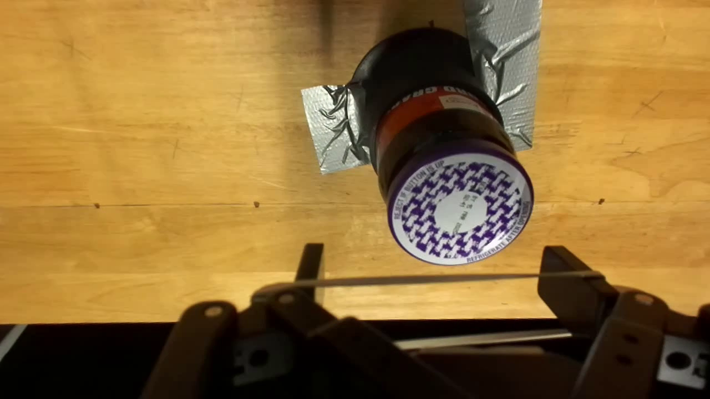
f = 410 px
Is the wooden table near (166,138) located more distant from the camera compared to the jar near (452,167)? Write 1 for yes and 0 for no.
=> 1
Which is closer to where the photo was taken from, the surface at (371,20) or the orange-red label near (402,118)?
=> the orange-red label near (402,118)
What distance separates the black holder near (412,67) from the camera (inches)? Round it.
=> 10in
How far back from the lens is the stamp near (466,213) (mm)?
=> 186mm
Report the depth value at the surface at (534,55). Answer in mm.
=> 279mm
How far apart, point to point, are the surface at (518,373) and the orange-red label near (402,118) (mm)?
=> 144mm
